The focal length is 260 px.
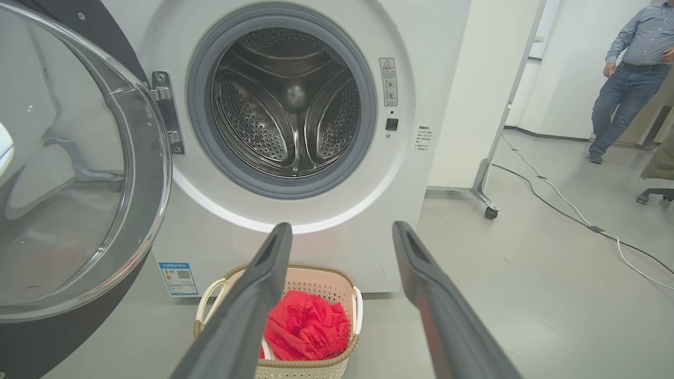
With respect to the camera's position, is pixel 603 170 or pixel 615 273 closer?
pixel 615 273

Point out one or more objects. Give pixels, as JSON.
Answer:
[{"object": "thin white cable", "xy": [558, 196]}]

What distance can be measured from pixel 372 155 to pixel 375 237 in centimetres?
18.3

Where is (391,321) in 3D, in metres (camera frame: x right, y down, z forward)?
(0.126, 0.328, 0.608)

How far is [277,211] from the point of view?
1.725 ft

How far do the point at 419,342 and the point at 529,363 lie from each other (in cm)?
24.6

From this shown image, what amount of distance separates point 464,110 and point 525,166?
1.10 metres

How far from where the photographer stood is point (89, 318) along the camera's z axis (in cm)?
28.6

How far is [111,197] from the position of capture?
30.8 centimetres

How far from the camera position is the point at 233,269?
52.4 centimetres

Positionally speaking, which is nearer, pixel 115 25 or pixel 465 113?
pixel 115 25

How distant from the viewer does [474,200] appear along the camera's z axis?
4.099 ft

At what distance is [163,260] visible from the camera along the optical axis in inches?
20.73

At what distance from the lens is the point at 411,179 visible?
1.648 ft

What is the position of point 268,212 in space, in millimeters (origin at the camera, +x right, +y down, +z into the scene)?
(-143, 59, 524)

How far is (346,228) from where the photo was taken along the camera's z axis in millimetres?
538

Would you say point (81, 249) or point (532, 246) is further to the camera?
point (532, 246)

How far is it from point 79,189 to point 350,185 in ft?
1.29
